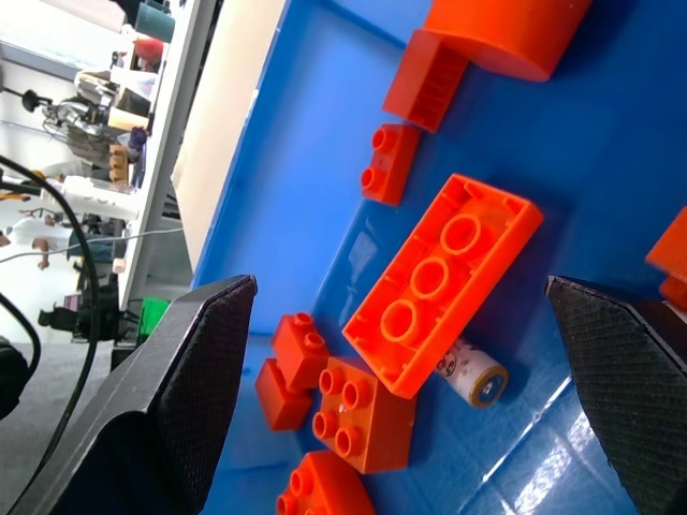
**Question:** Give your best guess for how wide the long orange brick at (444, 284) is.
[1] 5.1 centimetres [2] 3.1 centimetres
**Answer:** 2

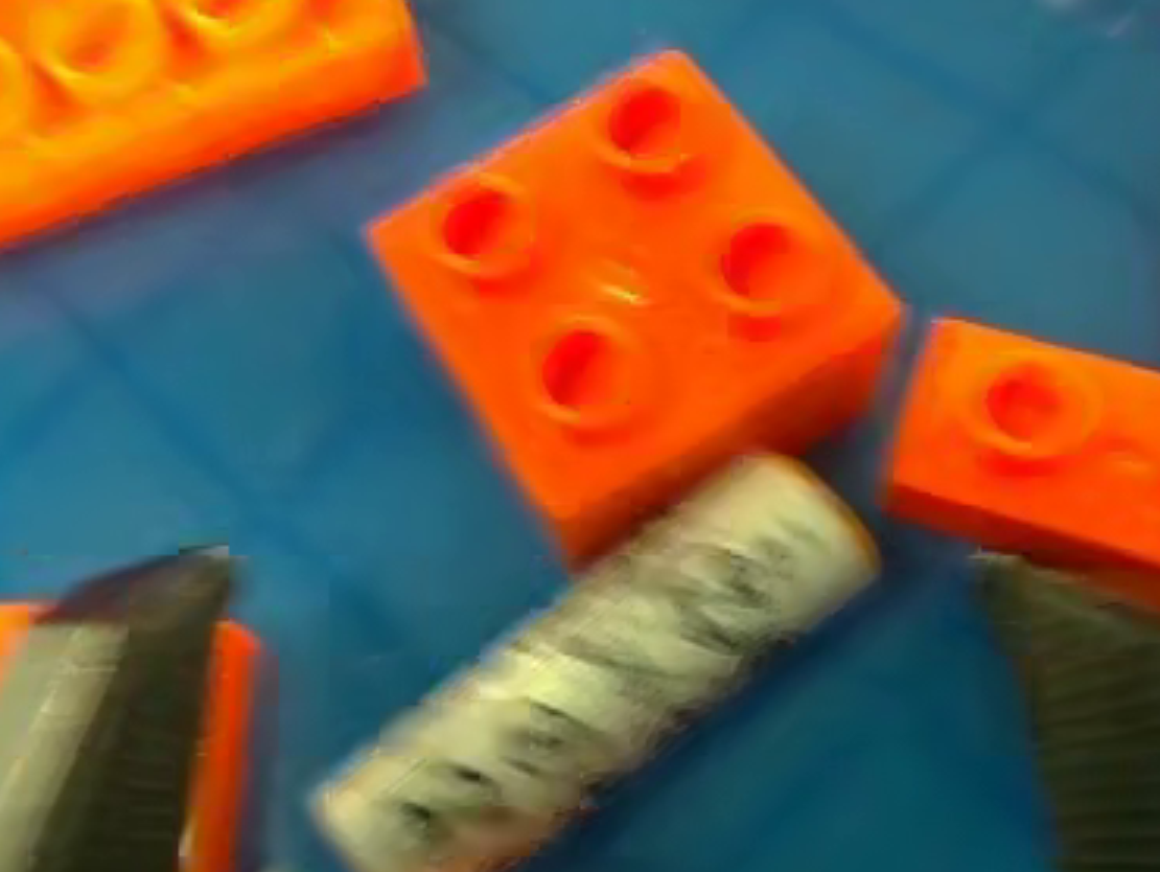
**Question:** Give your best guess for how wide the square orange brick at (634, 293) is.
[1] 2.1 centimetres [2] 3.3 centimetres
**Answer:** 2

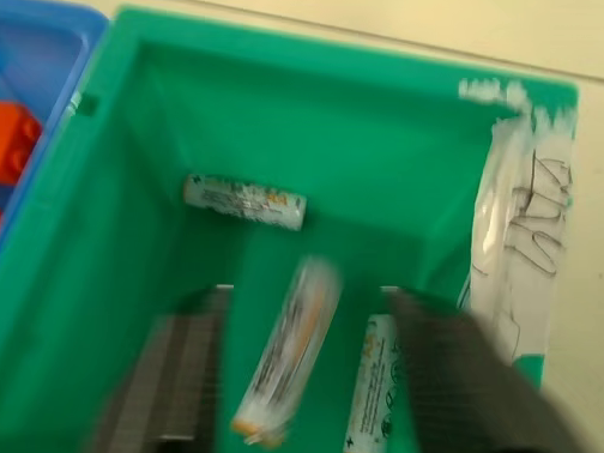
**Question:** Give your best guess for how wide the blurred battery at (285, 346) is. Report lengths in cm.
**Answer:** 1.8 centimetres.

